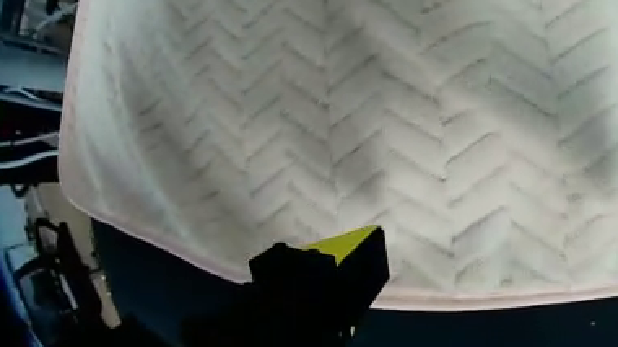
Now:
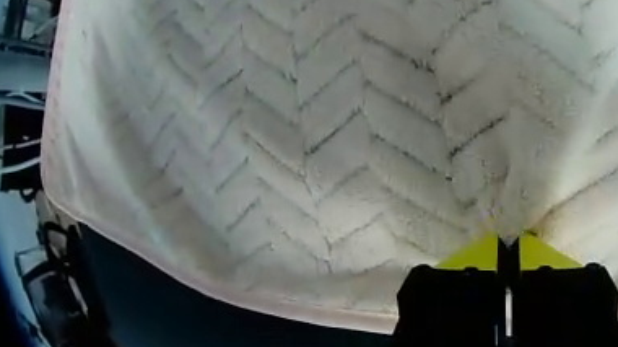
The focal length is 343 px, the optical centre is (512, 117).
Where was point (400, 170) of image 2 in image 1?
[415, 180]
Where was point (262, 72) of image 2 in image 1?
[300, 101]
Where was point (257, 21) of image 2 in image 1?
[294, 58]
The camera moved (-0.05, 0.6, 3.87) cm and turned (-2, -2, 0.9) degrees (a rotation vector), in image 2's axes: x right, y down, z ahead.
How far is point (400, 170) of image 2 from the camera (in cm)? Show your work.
In image 1: (415, 180)
Lens distortion: small
Without the rotation = (415, 180) rotated by (2, 2, -0.9) degrees = (429, 169)
Disparity in x = 429 - 400 = 29 px
Pixels from centre = 429 - 512 = -83 px
Depth = (focal length × move right - pixels from centre × move ahead) / disparity = (343 × (-0.05) - (-83) × 3.87) / 29 = (-17.15 - (-321.21)) / 29 = 304.06 / 29 = 10.5 cm
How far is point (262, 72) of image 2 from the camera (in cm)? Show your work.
In image 1: (300, 101)
Lens distortion: too large to triangulate
Depth ≈ 10.3 cm
